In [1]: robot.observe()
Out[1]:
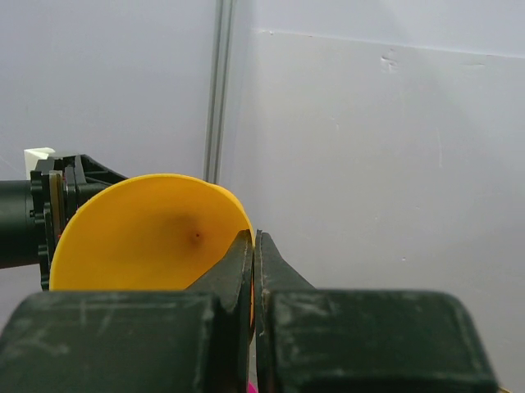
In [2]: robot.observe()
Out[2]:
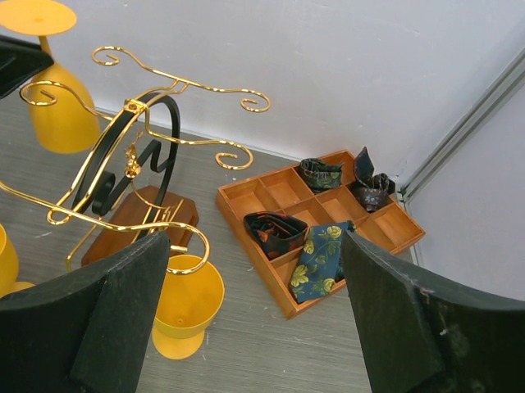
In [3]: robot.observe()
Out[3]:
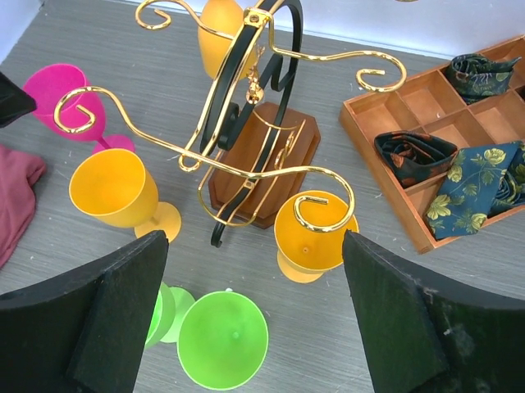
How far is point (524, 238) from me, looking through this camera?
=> ~18.5 inches.
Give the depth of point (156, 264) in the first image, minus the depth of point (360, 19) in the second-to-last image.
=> -15.3 inches.
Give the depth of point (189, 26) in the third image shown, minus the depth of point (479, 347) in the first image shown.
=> 24.7 inches.
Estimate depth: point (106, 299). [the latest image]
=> ~3.6 inches.
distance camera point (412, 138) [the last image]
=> ~17.7 inches.
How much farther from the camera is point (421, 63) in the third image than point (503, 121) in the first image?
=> 5.6 inches.
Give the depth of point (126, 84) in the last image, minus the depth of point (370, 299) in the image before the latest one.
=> 19.7 inches.
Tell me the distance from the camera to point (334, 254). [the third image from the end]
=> ~26.4 inches.
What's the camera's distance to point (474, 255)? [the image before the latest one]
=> ~22.8 inches.
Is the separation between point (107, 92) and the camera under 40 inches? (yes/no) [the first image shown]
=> Yes.
